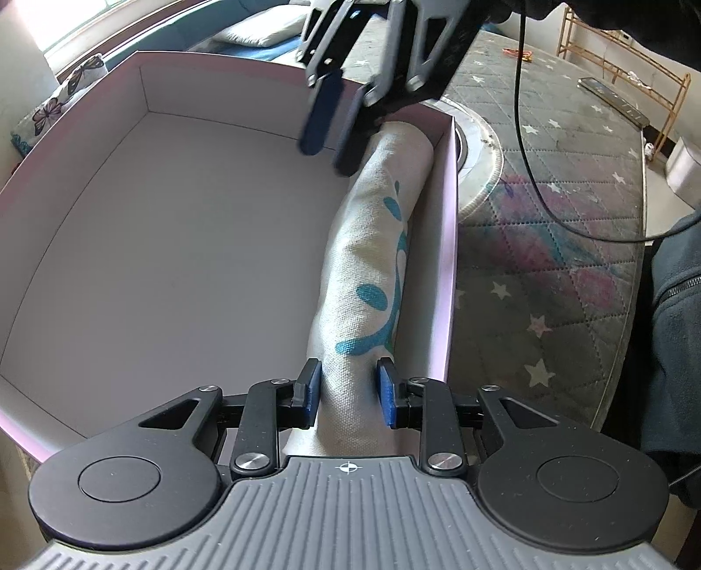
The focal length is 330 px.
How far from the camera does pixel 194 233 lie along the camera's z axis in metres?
0.25

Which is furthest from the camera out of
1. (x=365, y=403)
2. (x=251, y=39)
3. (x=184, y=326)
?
(x=251, y=39)

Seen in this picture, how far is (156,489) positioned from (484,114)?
0.53 metres

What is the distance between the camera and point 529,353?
24.7 centimetres

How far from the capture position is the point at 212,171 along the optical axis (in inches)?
10.84

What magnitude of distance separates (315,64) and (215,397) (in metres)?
0.25

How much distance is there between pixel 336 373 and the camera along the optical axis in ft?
0.48

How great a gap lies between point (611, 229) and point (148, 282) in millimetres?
487

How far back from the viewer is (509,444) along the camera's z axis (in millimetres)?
63

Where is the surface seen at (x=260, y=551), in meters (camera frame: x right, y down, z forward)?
(-0.013, 0.040, 0.037)

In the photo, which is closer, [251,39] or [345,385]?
[345,385]

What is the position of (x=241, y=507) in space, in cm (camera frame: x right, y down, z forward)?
(-1.9, 3.8, 4.7)

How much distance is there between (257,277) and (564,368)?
271 mm

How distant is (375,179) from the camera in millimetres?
220

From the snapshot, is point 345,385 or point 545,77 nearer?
point 345,385

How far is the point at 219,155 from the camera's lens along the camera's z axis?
28.2 centimetres

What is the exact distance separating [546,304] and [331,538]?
294 mm

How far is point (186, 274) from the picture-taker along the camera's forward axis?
0.24 m

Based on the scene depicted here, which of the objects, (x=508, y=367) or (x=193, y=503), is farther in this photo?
(x=508, y=367)

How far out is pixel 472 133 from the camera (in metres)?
0.39

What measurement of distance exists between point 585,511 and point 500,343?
0.23m

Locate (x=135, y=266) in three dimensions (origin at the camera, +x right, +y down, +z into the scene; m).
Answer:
(-0.175, -0.021, 0.228)

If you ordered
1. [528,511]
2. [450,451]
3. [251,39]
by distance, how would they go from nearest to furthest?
[528,511] < [450,451] < [251,39]
